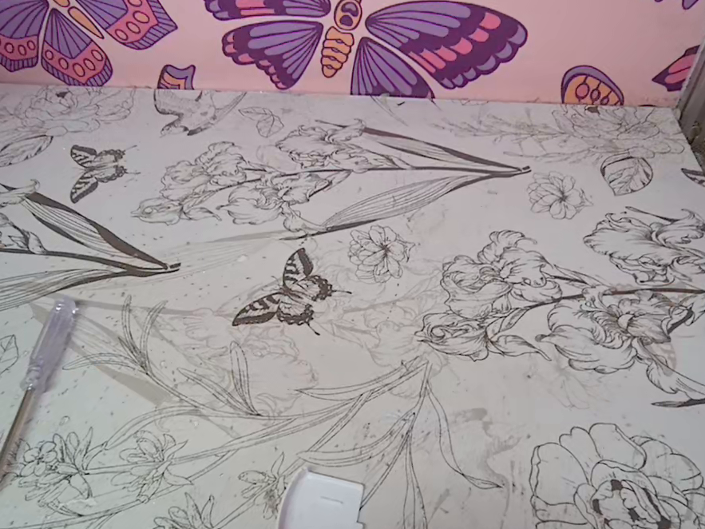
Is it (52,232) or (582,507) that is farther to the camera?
(52,232)

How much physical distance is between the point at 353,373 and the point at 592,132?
376 millimetres

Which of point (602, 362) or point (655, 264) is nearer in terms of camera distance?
point (602, 362)

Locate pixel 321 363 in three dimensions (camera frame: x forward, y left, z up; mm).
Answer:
(377, 23, -66)

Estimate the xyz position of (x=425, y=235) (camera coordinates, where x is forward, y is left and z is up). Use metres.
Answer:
(0.468, -0.062, 0.022)

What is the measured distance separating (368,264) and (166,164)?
0.802 feet

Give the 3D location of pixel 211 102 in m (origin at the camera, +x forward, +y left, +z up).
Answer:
(0.631, 0.162, 0.172)

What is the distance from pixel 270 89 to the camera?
0.683m

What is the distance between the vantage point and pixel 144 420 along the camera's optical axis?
34.6 cm

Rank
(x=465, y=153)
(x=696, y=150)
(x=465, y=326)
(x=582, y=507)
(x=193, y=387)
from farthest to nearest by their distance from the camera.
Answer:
1. (x=696, y=150)
2. (x=465, y=153)
3. (x=465, y=326)
4. (x=193, y=387)
5. (x=582, y=507)

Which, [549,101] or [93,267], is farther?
[549,101]

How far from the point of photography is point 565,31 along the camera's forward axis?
60.6 cm

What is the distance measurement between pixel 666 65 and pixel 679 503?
1.577 ft

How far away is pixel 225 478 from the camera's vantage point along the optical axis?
0.319 metres

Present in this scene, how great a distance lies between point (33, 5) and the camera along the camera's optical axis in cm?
64.9

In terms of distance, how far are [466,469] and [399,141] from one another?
1.117ft

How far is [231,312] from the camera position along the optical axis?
412 mm

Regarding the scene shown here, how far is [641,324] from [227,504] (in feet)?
1.026

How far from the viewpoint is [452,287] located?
426 mm

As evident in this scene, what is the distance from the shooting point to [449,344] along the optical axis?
1.268ft

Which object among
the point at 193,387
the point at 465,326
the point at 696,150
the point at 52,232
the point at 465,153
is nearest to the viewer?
the point at 193,387

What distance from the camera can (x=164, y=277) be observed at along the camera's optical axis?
0.438 meters

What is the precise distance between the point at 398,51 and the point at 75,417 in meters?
0.492
